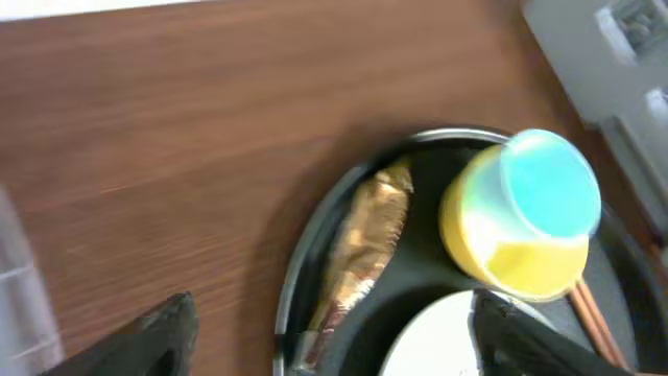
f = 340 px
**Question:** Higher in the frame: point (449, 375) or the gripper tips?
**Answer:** the gripper tips

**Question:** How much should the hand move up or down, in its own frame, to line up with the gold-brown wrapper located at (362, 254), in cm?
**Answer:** down: 7.7 centimeters

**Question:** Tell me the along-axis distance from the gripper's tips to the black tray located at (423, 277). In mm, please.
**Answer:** 148 millimeters

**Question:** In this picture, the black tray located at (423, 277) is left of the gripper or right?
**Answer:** right

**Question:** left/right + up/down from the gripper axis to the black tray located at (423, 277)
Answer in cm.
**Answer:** right: 7.3 centimeters / down: 11.6 centimeters

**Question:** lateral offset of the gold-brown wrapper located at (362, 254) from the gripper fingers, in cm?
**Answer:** right: 2.0 centimeters

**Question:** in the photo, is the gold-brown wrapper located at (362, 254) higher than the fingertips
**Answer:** yes

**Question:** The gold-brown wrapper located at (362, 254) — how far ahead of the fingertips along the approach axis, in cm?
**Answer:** 12.8 centimeters

